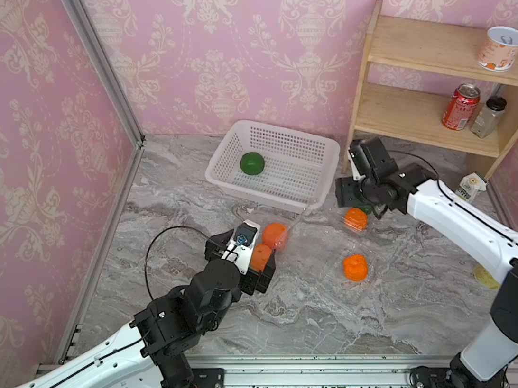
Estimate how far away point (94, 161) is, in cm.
101.2
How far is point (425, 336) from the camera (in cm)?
82.5
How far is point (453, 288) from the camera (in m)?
0.90
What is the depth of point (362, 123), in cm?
96.8
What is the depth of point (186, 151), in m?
1.19
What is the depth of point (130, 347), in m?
0.50
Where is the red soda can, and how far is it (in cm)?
(459, 109), 88.5 cm
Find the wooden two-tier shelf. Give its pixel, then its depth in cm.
(450, 52), 80.2 cm
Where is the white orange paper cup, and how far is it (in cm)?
(500, 52), 72.4 cm
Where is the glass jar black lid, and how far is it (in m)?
(485, 126), 0.898 m
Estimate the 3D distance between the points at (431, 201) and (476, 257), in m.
0.10
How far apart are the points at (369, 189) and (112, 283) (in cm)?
69.8
